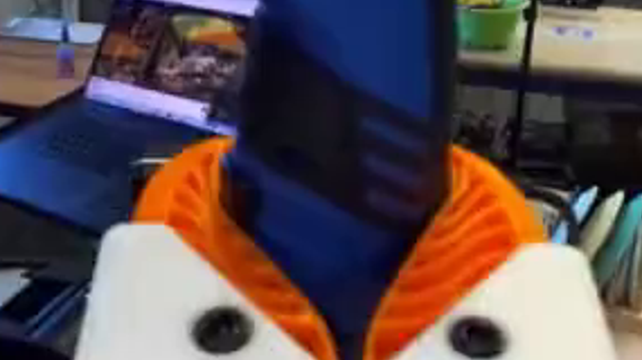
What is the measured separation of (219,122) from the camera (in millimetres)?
1067

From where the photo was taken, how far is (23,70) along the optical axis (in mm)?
1658

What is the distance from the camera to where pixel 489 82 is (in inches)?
78.40

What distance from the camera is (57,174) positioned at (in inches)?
39.15

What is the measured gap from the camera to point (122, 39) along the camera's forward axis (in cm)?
116.7

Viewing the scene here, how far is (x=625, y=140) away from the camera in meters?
2.540

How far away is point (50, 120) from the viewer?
1127mm

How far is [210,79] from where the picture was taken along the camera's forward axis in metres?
1.083

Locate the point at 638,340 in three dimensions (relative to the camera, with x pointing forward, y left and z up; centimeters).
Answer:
(76.9, -29.3, -14.8)

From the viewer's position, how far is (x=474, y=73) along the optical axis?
78.66 inches

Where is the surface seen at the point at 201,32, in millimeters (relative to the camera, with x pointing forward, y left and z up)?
(1102, 161, 200)

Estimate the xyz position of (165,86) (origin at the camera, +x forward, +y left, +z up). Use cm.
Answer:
(111.7, 21.1, 12.8)
